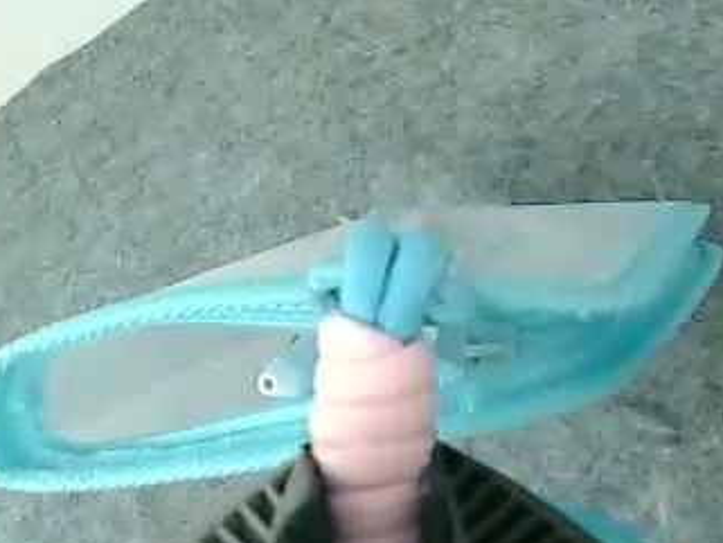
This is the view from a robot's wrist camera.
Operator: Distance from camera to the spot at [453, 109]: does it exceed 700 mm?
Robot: no
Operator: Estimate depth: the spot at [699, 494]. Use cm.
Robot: Around 30.8 cm.
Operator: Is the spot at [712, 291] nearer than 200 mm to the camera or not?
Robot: no
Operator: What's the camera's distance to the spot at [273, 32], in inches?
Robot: Its depth is about 16.7 in.
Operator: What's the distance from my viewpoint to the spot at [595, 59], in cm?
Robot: It's 36.4 cm away.
